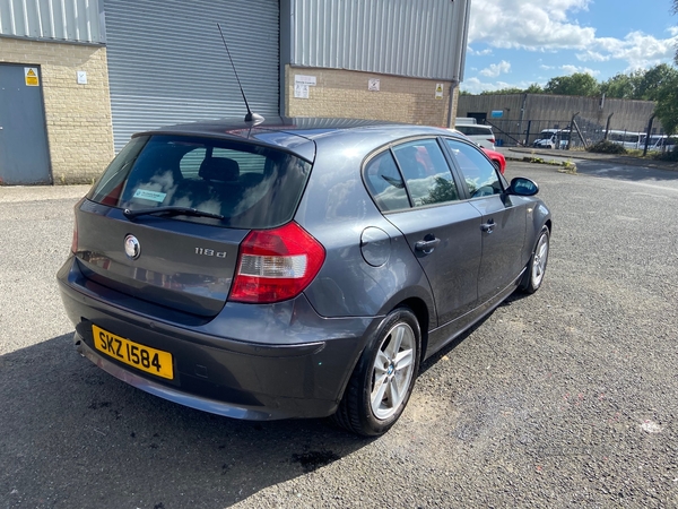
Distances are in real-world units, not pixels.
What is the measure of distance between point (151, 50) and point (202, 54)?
1206mm

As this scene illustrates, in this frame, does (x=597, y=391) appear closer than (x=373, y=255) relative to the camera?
No

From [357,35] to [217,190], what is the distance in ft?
44.6

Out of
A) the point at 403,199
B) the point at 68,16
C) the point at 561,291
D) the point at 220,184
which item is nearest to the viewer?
the point at 220,184

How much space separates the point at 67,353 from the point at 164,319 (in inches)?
65.3

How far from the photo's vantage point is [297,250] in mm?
2320

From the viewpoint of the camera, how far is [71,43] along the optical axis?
10.7 metres

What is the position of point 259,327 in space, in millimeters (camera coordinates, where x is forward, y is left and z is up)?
(2254, 346, -316)

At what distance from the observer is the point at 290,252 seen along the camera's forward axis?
7.57ft

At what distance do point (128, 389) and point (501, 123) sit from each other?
44.6 meters

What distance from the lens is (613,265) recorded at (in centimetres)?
635

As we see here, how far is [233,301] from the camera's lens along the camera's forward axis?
2.31m

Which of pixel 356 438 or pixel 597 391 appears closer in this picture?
pixel 356 438

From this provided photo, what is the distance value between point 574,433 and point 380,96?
1408cm

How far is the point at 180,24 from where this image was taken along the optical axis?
1209 cm

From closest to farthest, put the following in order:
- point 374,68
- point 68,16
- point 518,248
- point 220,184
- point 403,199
point 220,184, point 403,199, point 518,248, point 68,16, point 374,68

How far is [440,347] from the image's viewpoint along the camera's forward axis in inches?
133

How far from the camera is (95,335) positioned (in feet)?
9.03

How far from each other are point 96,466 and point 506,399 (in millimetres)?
2360

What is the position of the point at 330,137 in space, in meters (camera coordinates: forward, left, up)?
(2.76, 0.05, 0.62)

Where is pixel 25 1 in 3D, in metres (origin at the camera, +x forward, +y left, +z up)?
(9.97, 6.02, 4.85)

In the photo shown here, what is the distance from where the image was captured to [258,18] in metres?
13.2

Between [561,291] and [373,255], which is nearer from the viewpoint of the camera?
[373,255]
